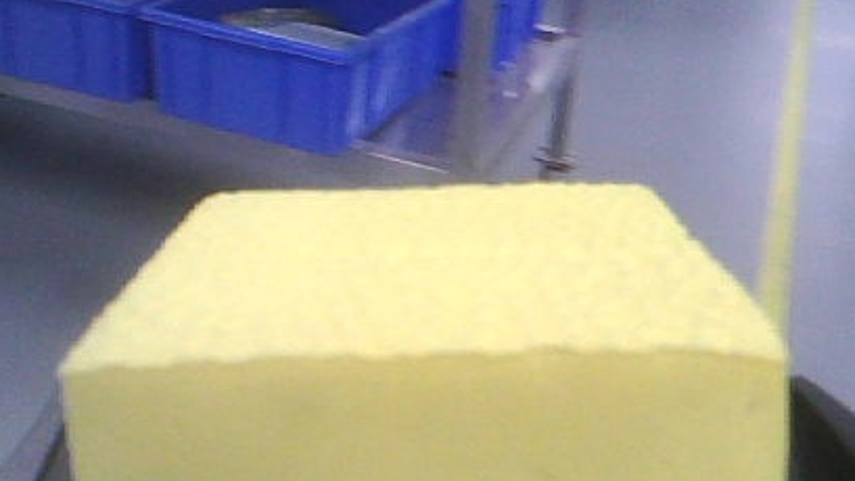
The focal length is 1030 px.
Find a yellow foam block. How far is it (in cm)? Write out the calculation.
Pixel: (433, 436)
Endpoints: (67, 444), (787, 444)
Size in the image = 787 - 67 = 720 px
Physical size ~ 5.5 cm
Depth = focal length * physical size / size in the image = 1030 * 5.5 / 720 = 7.9 cm
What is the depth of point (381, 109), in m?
1.657
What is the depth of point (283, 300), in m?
0.083
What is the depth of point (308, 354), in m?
0.075
